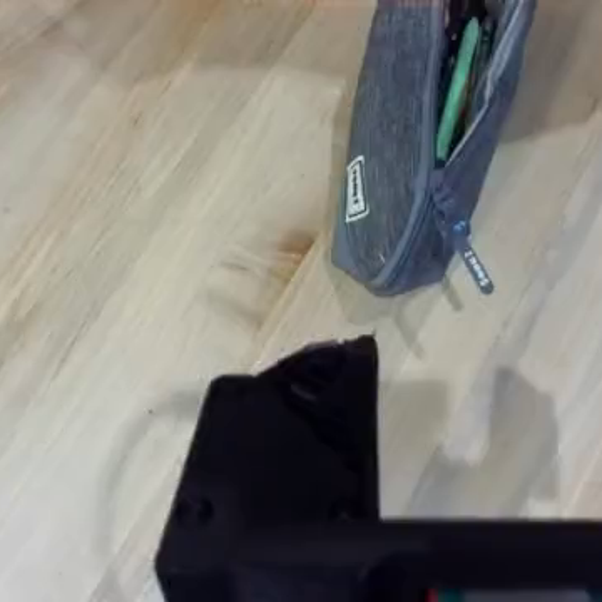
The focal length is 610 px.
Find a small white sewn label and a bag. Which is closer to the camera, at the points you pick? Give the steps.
Small white sewn label: pixel (357, 211), depth: about 36.7 cm
Bag: pixel (415, 168), depth: about 32.8 cm
Depths: 32.8 < 36.7
Closer to the camera: bag
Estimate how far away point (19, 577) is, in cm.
35.5
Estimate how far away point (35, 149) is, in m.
0.401
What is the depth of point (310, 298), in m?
0.401
